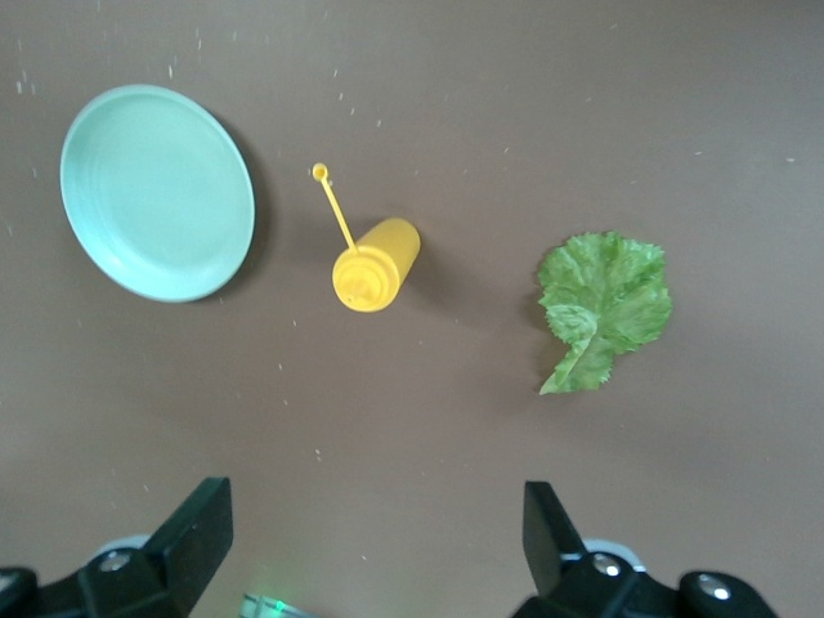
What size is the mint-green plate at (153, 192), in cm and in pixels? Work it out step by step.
True size: about 20.1 cm
Edge pixels: (106, 91), (208, 294)
Size in pixels = sqrt((208 - 106)^2 + (294 - 91)^2) = 227 px
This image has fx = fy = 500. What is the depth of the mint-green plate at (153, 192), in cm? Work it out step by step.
Depth = focal length * true size / size in pixels = 500 * 20.1 / 227 = 44.3 cm
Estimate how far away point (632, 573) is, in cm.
10.1
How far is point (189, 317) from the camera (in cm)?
53.3
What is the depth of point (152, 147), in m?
0.474
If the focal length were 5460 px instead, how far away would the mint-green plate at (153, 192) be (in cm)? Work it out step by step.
Depth = focal length * true size / size in pixels = 5460 * 20.1 / 227 = 483.5 cm
